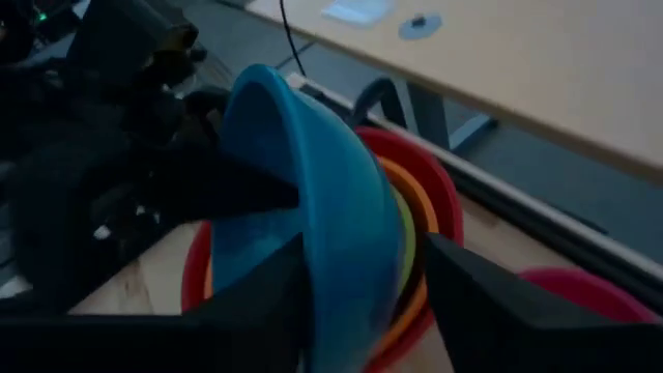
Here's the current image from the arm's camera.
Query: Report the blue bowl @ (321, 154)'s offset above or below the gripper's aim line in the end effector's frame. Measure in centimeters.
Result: Up by 3.2 centimetres.
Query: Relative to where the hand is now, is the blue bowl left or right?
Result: Left.
